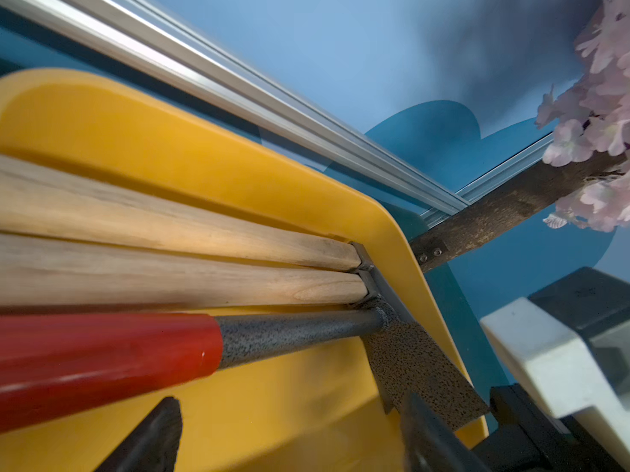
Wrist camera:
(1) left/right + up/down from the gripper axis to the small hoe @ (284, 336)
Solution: The in-plane displacement from the gripper axis to the small hoe @ (284, 336) amounts to 0.2 cm left and 2.8 cm down.
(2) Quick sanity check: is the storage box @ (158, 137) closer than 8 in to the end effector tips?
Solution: yes
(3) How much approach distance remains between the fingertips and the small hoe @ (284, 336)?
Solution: The remaining forward travel before the fingers are even with the small hoe @ (284, 336) is 5.6 cm.
